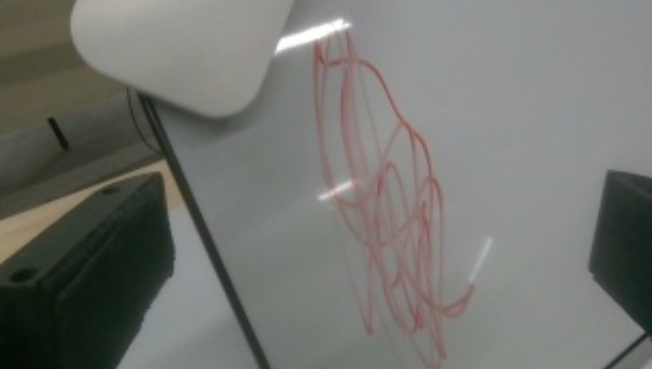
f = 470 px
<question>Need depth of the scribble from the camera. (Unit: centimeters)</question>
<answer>19.3</answer>
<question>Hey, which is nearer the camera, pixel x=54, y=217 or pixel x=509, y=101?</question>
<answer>pixel x=509, y=101</answer>
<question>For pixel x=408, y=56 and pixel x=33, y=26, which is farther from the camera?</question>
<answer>pixel x=33, y=26</answer>
